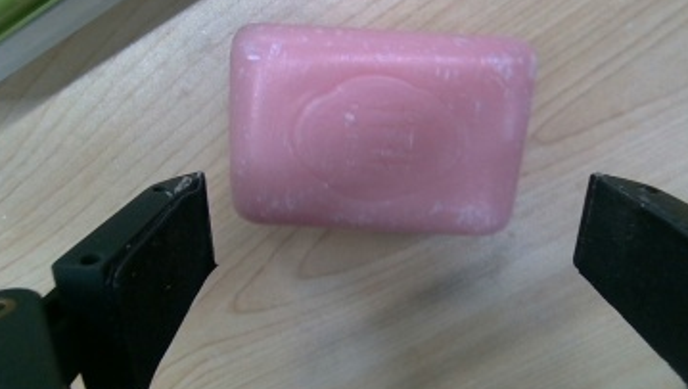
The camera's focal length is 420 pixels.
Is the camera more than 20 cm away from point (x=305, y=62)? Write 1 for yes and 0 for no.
0
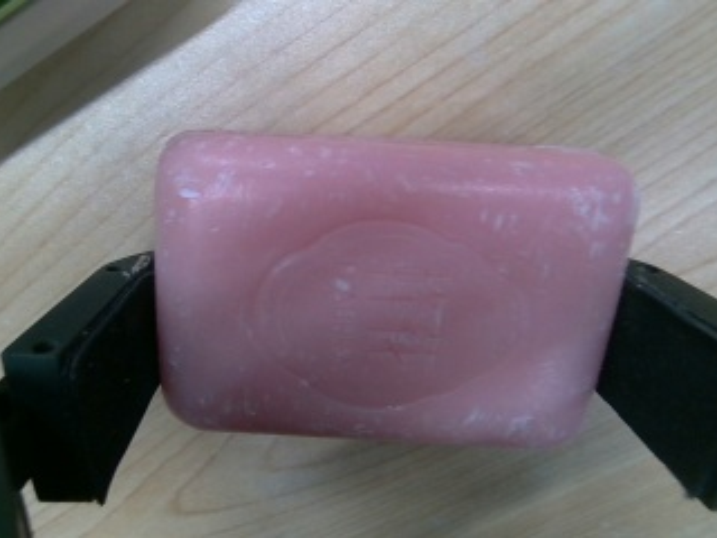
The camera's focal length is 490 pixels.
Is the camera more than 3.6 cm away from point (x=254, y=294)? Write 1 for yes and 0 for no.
1
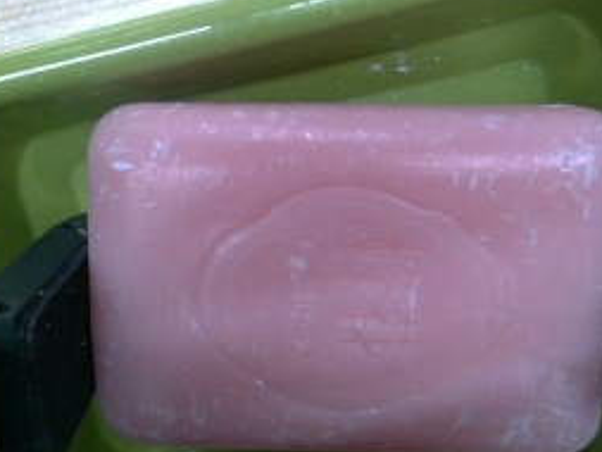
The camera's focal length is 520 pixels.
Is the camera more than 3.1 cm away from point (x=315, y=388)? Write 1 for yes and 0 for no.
1
